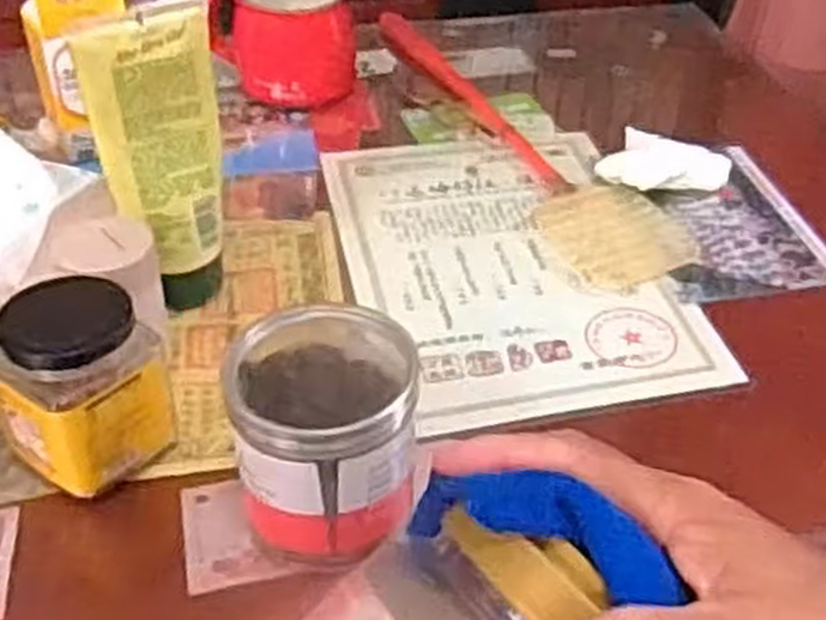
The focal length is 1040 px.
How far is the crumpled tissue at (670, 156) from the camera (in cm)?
76.5
